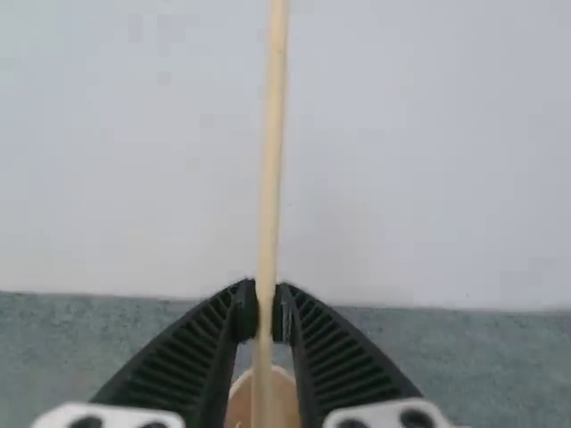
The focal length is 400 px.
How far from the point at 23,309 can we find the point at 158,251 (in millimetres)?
143

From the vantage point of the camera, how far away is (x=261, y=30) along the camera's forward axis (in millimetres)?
317

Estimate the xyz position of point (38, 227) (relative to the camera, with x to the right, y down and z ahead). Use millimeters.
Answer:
(-242, 18, 407)

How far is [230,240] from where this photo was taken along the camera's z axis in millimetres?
422

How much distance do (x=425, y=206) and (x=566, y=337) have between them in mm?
235

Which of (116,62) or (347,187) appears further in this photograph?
(347,187)

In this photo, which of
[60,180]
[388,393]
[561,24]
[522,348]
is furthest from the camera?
[522,348]

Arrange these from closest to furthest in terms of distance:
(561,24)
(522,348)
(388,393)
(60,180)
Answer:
(388,393) < (561,24) < (60,180) < (522,348)

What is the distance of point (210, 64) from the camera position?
1.072 ft

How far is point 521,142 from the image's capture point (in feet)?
1.212

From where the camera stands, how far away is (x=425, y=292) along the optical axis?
1.543ft

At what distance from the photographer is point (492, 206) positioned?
40.6 centimetres

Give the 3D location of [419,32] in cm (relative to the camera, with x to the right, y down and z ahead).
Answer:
(10.9, -14.0, 32.1)

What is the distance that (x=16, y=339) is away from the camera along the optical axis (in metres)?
0.379

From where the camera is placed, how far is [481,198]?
15.77 inches

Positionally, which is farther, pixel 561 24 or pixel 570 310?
pixel 570 310

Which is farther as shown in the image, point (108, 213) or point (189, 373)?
point (108, 213)

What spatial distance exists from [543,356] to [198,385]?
46.9cm

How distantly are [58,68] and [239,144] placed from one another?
155 mm

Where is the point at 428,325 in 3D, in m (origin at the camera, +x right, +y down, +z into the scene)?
(0.162, 0.127, 0.448)

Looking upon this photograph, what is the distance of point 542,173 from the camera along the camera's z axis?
15.25 inches

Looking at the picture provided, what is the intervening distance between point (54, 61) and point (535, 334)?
54.4cm

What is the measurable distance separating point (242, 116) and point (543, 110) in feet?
0.860
